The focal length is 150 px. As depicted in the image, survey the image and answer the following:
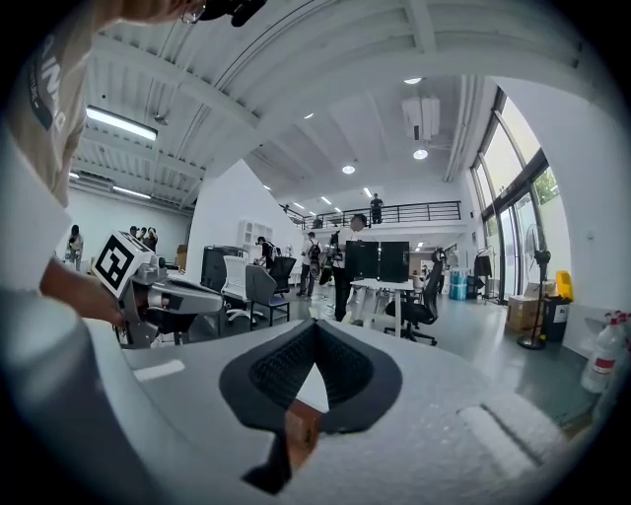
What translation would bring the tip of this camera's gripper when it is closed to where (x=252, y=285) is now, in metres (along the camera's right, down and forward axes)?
(-0.671, 0.347, 1.392)

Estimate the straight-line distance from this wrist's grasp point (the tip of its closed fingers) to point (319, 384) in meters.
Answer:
0.514

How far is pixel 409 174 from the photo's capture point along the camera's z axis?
5.575 meters

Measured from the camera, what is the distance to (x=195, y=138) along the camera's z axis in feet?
5.078

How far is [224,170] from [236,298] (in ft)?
6.885

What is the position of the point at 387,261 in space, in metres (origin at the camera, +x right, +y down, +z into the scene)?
(0.838, 0.160, 1.636)

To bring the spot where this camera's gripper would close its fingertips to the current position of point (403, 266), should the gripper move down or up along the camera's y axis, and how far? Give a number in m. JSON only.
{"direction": "down", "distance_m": 0.158}

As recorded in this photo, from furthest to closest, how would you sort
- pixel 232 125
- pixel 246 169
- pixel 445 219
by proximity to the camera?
pixel 445 219 → pixel 246 169 → pixel 232 125

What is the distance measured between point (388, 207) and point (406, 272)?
210.88 inches

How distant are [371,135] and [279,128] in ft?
16.440

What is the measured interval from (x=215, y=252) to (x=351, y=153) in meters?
6.358

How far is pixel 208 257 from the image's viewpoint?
85.59 inches

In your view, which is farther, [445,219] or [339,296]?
[445,219]

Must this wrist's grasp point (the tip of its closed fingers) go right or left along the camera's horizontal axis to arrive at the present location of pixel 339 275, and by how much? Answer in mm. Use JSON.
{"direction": "right", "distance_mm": 320}

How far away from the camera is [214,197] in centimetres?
264.1

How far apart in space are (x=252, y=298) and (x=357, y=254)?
130.7 cm

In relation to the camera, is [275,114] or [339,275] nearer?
[275,114]

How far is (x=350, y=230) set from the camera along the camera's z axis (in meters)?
2.071

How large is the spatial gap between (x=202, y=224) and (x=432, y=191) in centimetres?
773.6

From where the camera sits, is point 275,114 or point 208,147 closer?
point 275,114

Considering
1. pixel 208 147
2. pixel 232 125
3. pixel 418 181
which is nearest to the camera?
pixel 232 125

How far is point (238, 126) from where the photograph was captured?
1.435 meters

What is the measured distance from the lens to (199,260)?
2.248m

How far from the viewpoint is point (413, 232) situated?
5.156 m

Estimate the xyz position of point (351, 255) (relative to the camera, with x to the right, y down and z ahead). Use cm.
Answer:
(43.0, 9.4, 178.3)

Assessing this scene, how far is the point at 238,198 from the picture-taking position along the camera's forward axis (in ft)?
11.173

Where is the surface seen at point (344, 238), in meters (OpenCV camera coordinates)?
(0.389, -0.137, 2.010)
